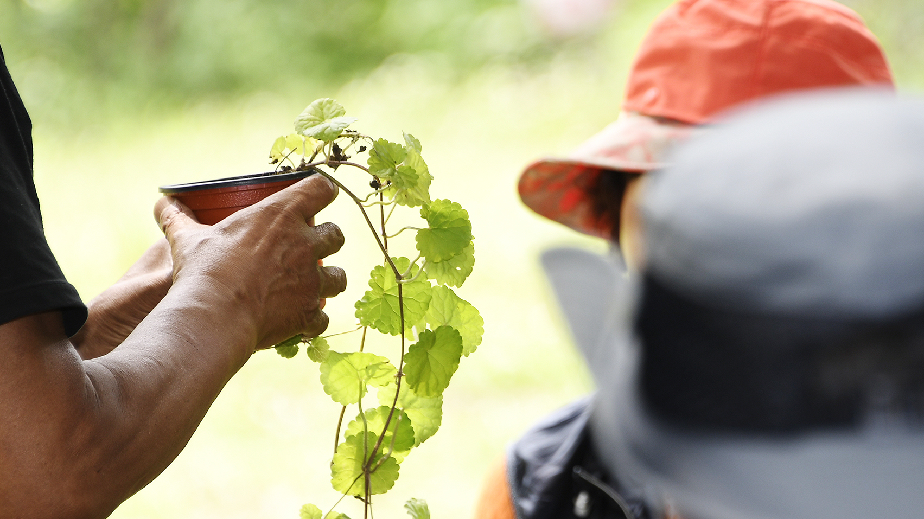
Please estimate how far the brown plastic pot located at (230, 193) lies from the orange bucket hat located at (703, 84).
About 43.7 cm, straight-line.

Quick one: depth of the brown plastic pot located at (230, 193)?
About 125.9 cm from the camera.

Judge whether the orange bucket hat located at (703, 84) lies more than 70 cm away from the camera.
Yes.

Depth to point (681, 288), please.
85.0 cm, roughly.

Point (828, 306) vs point (55, 490): is the first one nearer the camera?
Yes.

Give me the range from the camera to point (863, 273).
82.6 cm or so.

Could you tell me how far apart point (828, 306) and point (55, 490) really are?
About 49.8 cm apart.

